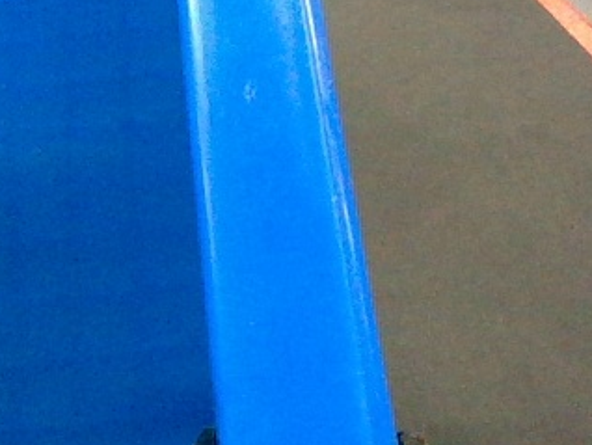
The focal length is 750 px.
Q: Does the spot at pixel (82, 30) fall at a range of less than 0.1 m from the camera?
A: no
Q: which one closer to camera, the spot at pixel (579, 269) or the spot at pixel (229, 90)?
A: spot at pixel (229, 90)
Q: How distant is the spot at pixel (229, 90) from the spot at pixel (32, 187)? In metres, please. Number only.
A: 0.194
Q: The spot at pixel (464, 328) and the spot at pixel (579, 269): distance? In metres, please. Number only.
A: 0.103
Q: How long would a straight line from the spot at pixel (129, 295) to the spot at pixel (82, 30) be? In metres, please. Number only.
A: 0.104
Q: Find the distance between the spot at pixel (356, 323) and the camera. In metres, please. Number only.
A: 0.076
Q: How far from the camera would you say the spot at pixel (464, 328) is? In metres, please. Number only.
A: 0.484
